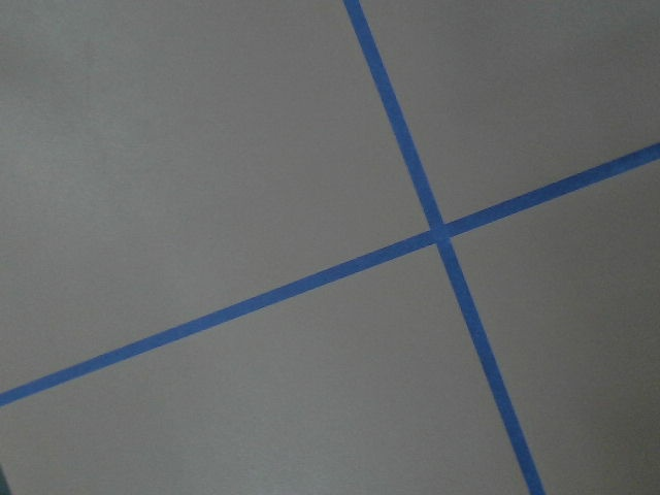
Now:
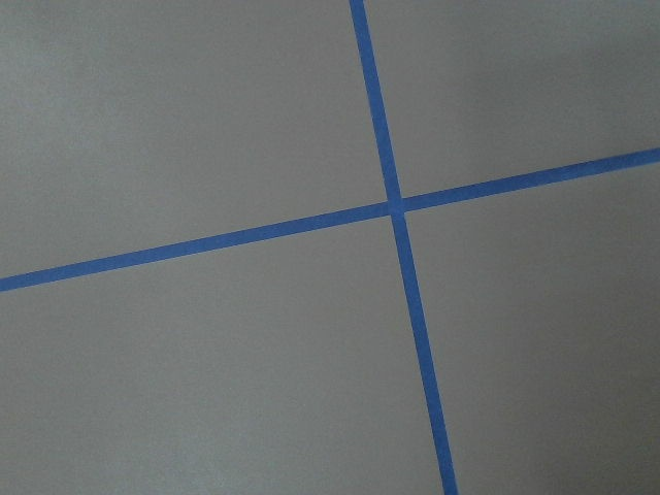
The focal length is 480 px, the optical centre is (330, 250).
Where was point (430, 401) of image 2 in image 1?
[511, 430]
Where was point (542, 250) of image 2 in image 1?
[607, 253]
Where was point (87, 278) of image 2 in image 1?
[142, 357]
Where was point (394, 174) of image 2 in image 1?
[432, 200]
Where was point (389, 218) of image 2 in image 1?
[434, 246]
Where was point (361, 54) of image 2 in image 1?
[374, 80]
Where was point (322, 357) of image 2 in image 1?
[389, 400]
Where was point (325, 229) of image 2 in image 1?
[369, 269]
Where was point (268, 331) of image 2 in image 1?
[329, 382]
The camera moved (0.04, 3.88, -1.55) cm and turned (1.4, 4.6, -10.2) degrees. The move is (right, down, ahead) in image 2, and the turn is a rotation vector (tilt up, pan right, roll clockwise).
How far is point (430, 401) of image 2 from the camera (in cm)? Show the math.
In image 1: (511, 430)
Lens distortion: small
Without the rotation = (511, 430) rotated by (-1.4, -4.6, 10.2) degrees = (435, 465)
Parallax in y = 465 − 401 = 64 px
Pixels from centre = 465 − 250 = 215 px
Depth = (focal length × move down − pixels from centre × move ahead) ÷ parallax = (480 × 3.88 − 215 × (-1.55)) ÷ 64 = (1862.4 − (-333.25)) ÷ 64 = 2195.65 ÷ 64 = 34.3 cm
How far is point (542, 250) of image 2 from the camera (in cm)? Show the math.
In image 1: (607, 253)
Lens distortion: small
Without the rotation = (607, 253) rotated by (-1.4, -4.6, 10.2) degrees = (553, 308)
Parallax in y = 308 − 250 = 58 px
Pixels from centre = 308 − 250 = 58 px
Depth = (focal length × move down − pixels from centre × move ahead) ÷ parallax = (480 × 3.88 − 58 × (-1.55)) ÷ 58 = (1862.4 − (-89.9)) ÷ 58 = 1952.3 ÷ 58 = 33.7 cm
